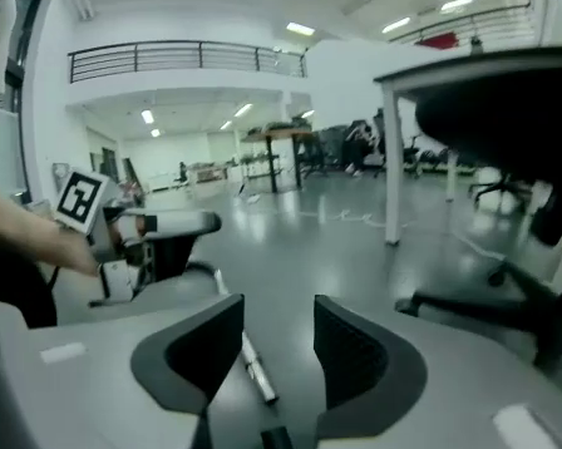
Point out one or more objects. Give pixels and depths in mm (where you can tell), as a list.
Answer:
- glossy grey floor (315, 236): 998 mm
- black office chair (528, 131)
- metal vacuum wand (254, 371)

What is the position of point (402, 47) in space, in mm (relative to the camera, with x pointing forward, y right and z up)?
(2291, 2283, 3206)

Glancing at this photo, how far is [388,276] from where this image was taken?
599mm

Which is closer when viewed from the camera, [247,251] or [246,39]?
[247,251]

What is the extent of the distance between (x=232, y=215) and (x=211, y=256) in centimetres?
74.0

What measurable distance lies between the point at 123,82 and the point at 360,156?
4992mm

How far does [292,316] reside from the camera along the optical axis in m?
0.512

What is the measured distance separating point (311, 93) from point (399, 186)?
4943mm

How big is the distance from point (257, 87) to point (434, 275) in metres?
4.972

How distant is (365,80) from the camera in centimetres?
313.9

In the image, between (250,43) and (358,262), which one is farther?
(250,43)

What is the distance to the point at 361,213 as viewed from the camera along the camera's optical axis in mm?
1237

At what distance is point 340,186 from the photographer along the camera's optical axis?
2.290 meters

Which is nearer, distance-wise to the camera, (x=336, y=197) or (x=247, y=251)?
(x=247, y=251)

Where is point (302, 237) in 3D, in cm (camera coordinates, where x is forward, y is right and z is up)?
(99.8, 11.5, -7.0)

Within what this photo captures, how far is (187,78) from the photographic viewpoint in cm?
316.0

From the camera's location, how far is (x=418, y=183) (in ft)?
6.526

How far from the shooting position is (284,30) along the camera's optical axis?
15.660ft
